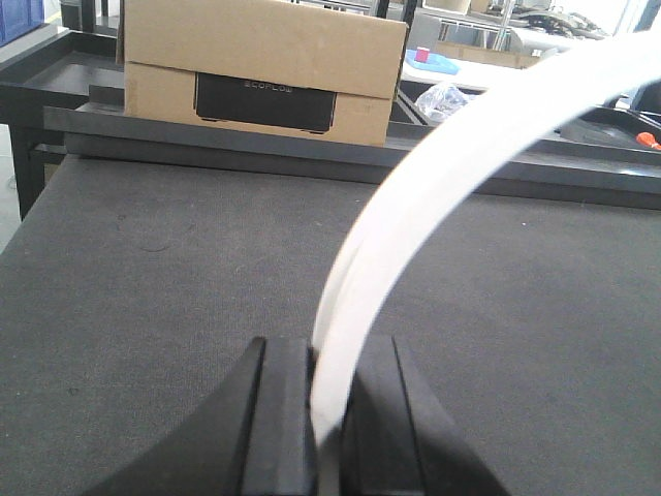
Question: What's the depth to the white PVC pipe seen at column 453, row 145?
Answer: around 8.5 cm

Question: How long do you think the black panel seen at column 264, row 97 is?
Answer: around 24.1 cm

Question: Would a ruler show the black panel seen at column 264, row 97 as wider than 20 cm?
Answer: no

